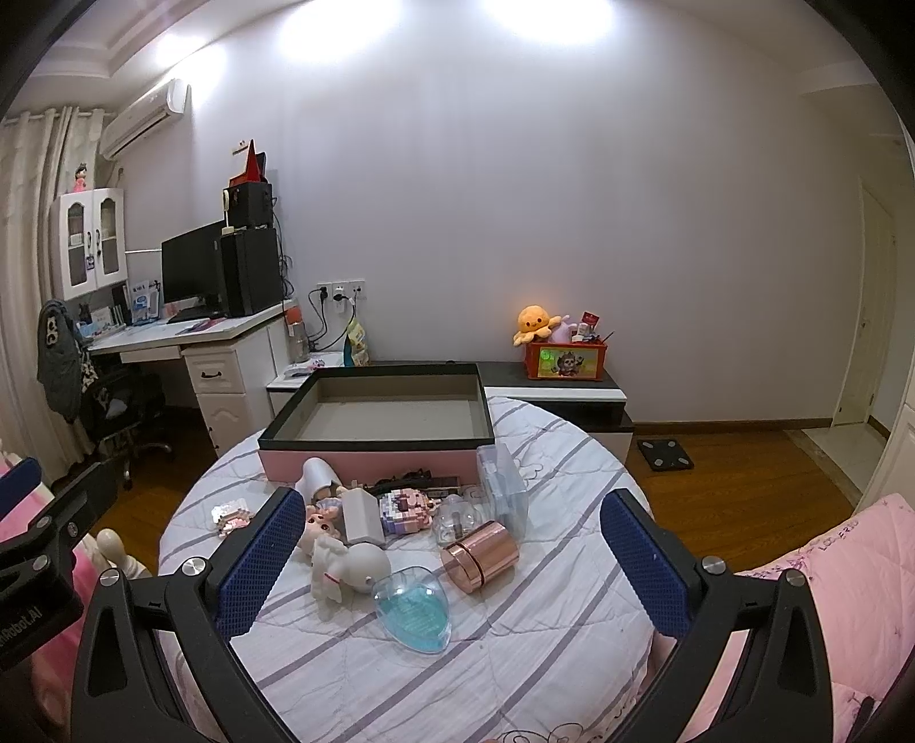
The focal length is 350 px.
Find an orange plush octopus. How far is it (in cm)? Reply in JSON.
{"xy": [535, 323], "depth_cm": 138.3}
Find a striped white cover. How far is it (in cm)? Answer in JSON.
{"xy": [548, 651], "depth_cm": 20.2}
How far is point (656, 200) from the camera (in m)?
1.250
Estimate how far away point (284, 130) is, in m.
1.224
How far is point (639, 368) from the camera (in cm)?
159.1
